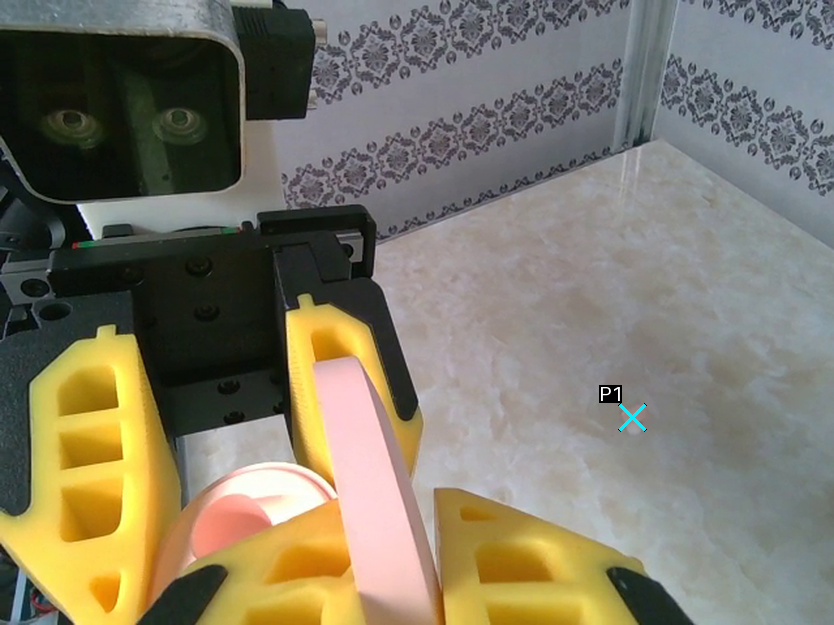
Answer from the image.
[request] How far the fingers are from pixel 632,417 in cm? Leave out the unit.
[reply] 41.2
